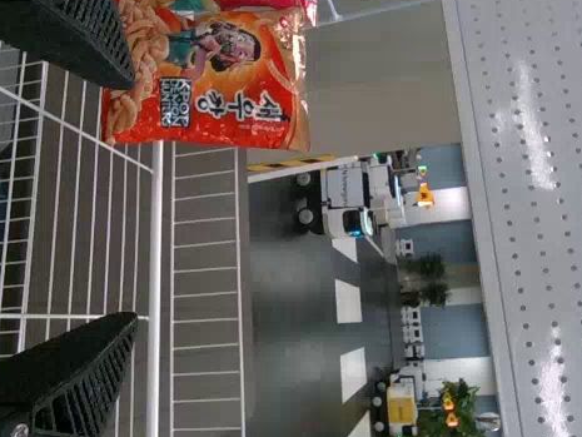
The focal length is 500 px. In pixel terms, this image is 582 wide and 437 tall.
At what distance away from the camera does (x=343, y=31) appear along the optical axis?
66.21 inches

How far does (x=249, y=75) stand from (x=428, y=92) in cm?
133.2

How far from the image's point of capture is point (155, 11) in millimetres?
523

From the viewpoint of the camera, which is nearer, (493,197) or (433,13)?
(493,197)

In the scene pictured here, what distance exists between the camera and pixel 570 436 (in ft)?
1.361

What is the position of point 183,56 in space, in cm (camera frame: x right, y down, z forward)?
(-10.9, -16.5, 50.4)

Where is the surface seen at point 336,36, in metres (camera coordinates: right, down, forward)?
(0.157, -0.635, 1.688)

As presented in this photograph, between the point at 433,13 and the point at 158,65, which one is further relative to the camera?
the point at 433,13

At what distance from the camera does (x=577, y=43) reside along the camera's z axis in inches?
18.78

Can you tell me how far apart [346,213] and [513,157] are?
408.1 cm

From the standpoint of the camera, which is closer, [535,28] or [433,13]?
[535,28]

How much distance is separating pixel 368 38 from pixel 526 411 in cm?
146.0

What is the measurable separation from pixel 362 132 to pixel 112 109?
161.7 cm

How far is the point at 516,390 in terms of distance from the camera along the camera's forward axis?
43.2cm

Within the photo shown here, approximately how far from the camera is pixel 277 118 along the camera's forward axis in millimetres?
527

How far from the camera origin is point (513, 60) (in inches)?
19.27

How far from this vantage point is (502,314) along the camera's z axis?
44.7cm

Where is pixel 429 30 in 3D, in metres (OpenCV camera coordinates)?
(0.462, -0.628, 1.590)

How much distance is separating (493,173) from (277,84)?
0.242m

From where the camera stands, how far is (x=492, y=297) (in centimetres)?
45.1

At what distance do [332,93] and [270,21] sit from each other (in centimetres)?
120.0
